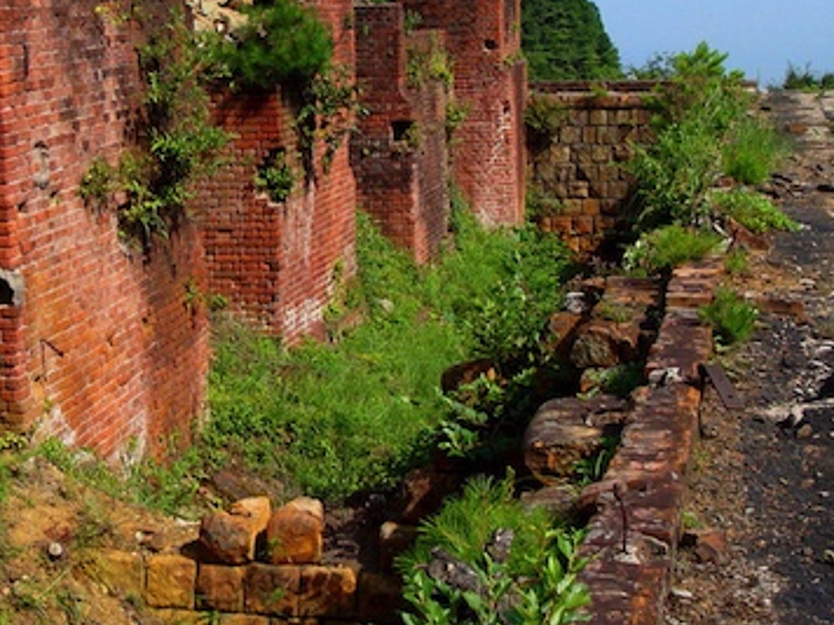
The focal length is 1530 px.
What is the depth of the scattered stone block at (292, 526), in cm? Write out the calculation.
Edges: (296, 498), (296, 564)
Real span ≈ 32.2 cm
Apparent span = 564 − 498 = 66 px
Distance from the camera = focal length × real span / apparent span = 1530 × 32.2 / 66 = 746.5 cm
